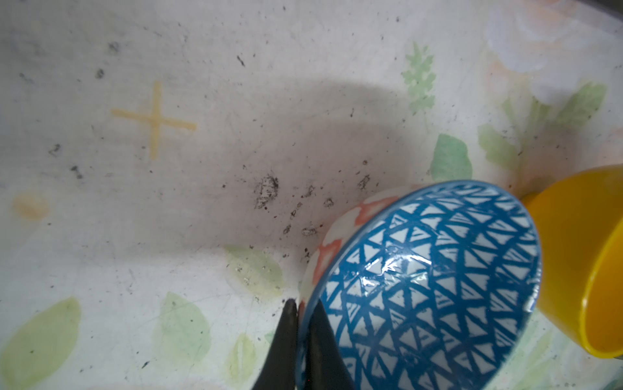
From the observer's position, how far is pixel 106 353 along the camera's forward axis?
118 mm

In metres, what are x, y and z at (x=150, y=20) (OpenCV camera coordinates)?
(-0.064, -0.065, 0.092)

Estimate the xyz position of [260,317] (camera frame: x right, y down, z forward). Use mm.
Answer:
(-26, 75, 135)

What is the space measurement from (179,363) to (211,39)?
0.165 m

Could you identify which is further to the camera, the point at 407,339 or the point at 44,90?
the point at 407,339

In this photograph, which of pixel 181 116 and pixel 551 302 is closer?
pixel 181 116

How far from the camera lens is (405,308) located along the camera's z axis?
5.17 inches

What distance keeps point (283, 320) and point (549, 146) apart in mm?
221

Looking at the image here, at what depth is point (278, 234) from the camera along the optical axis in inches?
4.96

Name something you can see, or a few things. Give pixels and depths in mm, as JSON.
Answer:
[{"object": "blue triangle-patterned bowl", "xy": [428, 287], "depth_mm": 131}]

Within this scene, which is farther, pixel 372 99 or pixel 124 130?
pixel 372 99

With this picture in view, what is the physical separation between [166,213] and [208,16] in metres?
0.087

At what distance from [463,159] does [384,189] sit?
60mm

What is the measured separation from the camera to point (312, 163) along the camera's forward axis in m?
0.122

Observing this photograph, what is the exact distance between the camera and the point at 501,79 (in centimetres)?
13.9

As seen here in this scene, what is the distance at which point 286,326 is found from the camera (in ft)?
0.237

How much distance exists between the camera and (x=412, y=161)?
137 millimetres

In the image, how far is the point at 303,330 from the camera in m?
0.075
